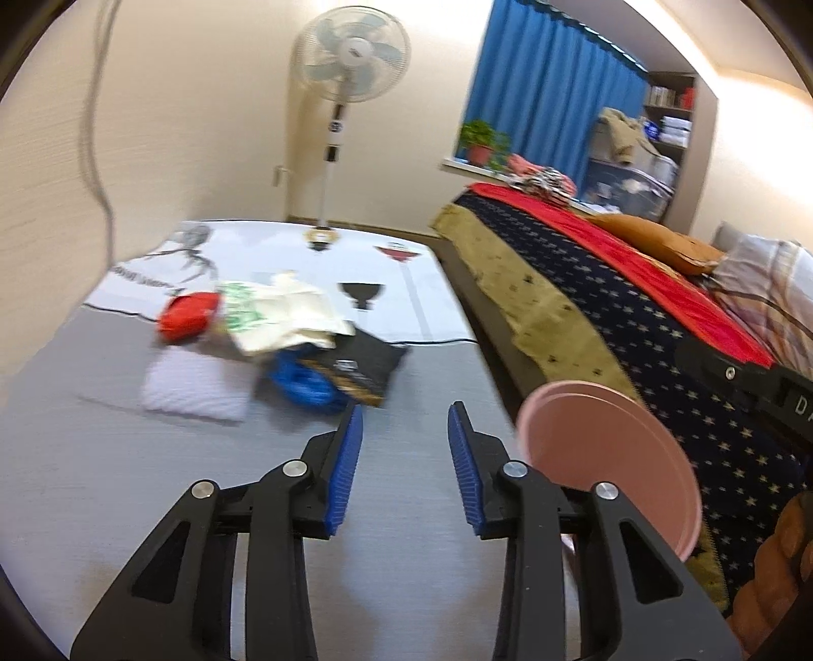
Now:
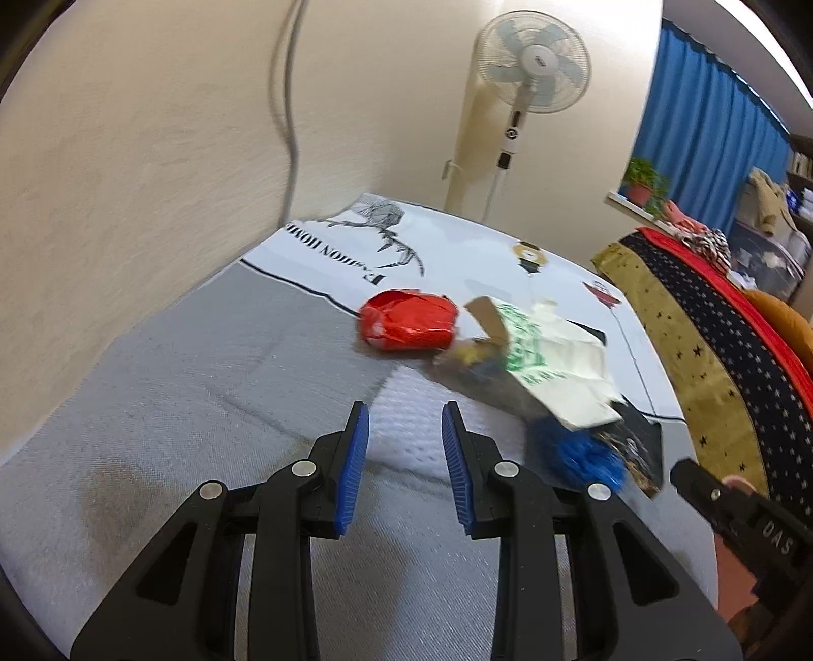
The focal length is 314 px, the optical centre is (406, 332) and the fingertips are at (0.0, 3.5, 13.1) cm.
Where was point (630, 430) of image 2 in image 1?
[350, 354]
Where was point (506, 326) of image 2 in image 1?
[223, 298]
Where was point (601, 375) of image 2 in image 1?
[328, 315]
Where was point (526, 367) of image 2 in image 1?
[246, 324]
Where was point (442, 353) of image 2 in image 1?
[206, 332]
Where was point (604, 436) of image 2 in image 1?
[309, 361]
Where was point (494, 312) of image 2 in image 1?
[220, 290]
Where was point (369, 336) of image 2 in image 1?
[159, 333]
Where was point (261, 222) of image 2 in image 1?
[93, 271]
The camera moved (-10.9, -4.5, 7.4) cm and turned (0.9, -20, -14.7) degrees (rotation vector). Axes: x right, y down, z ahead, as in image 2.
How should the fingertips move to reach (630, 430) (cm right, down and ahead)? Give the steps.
Match in image 1: (350, 354)
Lens distortion: too large to triangulate
Depth ≈ 15.9 cm
Right of the camera ≈ 14.6 cm
Down from the camera ≈ 6.4 cm
From the fingertips = (right, down, depth) − fingertips = (14.6, 6.4, 15.9) − (0.0, 3.5, 13.1) = (14.6, 2.9, 2.8) cm
Between the fingers? no
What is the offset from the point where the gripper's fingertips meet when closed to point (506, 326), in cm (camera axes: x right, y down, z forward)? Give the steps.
Match in image 1: (223, 298)
Lens distortion: too large to triangulate
Depth ≈ 17.9 cm
Right of the camera ≈ 5.9 cm
Down from the camera ≈ -0.3 cm
From the fingertips = (right, down, depth) − fingertips = (5.9, -0.3, 17.9) − (0.0, 3.5, 13.1) = (5.9, -3.8, 4.8) cm
Between the fingers? no
